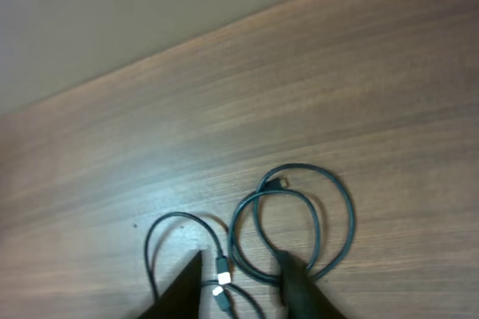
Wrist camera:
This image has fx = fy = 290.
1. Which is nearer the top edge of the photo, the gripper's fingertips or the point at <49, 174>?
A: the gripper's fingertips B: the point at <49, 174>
B
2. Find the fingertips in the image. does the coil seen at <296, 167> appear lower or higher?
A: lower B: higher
B
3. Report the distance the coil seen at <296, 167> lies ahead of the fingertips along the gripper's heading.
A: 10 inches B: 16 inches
A
